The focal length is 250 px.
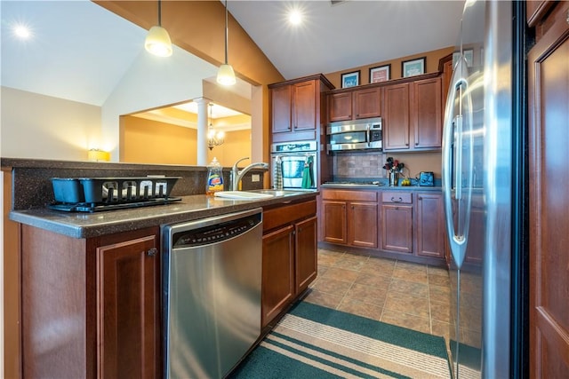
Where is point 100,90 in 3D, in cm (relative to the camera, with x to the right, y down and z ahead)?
(-423, -228, 581)

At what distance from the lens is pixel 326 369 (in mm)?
1356

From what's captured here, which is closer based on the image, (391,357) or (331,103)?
(391,357)

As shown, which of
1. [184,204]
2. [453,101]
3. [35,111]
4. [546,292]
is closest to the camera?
[546,292]

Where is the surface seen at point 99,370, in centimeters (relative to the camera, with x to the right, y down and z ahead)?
(-56, 55, 76)

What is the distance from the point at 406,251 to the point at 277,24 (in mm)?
3381

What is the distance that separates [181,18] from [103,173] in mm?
2171

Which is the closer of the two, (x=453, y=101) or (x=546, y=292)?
(x=546, y=292)

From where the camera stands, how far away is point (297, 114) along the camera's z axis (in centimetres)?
373

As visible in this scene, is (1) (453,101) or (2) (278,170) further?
(2) (278,170)

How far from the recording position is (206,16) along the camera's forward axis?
290 centimetres

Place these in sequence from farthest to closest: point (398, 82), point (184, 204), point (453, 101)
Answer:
point (398, 82)
point (184, 204)
point (453, 101)

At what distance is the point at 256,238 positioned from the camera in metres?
1.36

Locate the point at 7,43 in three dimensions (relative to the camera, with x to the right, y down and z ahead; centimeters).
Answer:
(-468, -248, 426)

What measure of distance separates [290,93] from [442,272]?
120 inches

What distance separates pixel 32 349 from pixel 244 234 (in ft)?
2.99

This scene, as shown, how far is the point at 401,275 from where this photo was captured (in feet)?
8.69

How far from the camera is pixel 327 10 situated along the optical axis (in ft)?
10.1

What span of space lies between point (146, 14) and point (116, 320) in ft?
8.45

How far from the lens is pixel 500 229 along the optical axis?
0.58 metres

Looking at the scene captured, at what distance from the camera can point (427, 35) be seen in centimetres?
319

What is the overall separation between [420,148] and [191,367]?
3286 mm

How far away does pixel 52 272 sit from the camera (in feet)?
2.78
